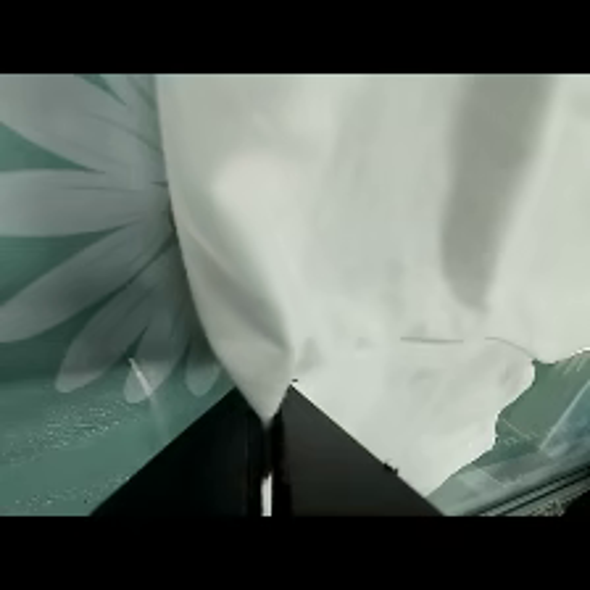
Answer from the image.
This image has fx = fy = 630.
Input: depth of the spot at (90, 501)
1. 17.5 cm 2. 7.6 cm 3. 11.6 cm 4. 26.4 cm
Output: 1.
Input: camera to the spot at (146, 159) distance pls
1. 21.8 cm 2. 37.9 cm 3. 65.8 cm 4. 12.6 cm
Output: 4.
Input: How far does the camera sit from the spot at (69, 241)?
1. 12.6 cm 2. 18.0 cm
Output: 1.
